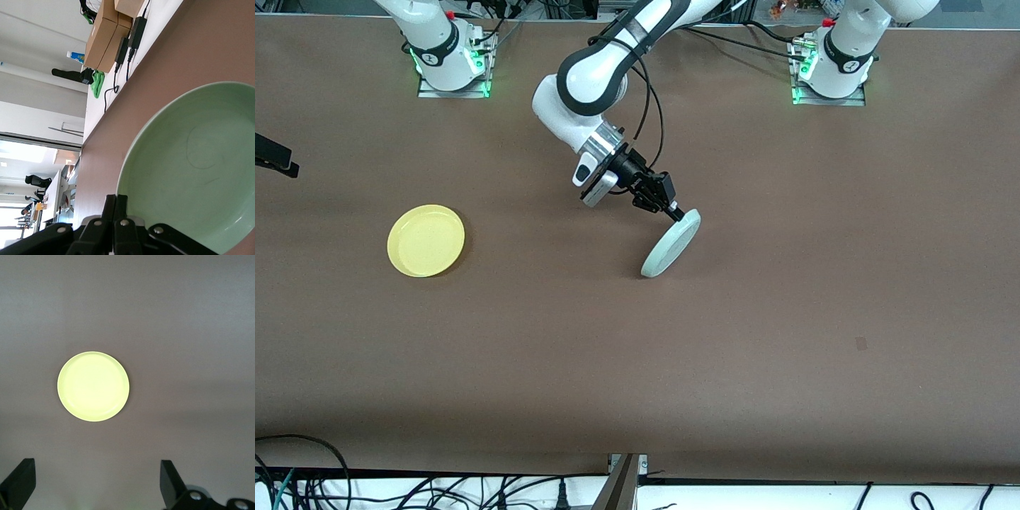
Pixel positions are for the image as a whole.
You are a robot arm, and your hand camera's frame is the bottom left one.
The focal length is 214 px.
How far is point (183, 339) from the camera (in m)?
0.531
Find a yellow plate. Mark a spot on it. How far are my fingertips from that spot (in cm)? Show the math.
Where the fingertips would meet: pixel (100, 465), depth ≈ 16.4 cm
Yellow plate: pixel (93, 385), depth ≈ 56.2 cm
Forward = object depth − fingertip depth = 56.2 − 16.4 = 39.8 cm
Right of the fingertips ≈ -4.4 cm
Down from the fingertips ≈ -6.4 cm
Straight-line distance = √(forward² + right² + down²) = √(39.8² + (-4.4)² + (-6.4)²) = 40.6 cm
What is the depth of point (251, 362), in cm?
53.8
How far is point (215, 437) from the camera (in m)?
0.589
